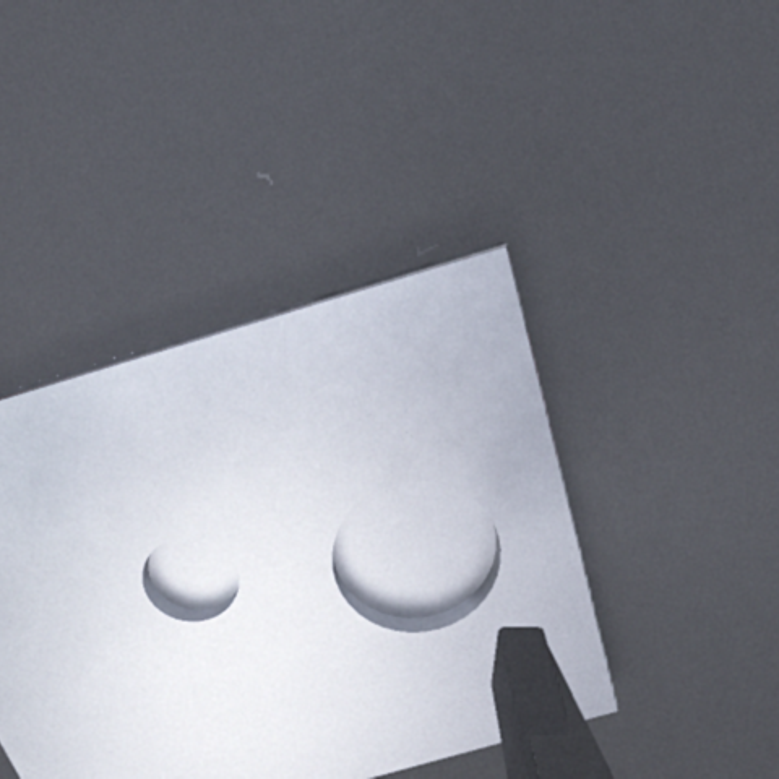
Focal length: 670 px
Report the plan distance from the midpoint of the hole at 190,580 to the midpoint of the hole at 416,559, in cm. 5
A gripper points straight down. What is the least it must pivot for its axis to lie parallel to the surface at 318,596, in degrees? 90
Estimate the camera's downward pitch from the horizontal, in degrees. 74
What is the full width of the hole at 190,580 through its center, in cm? 2
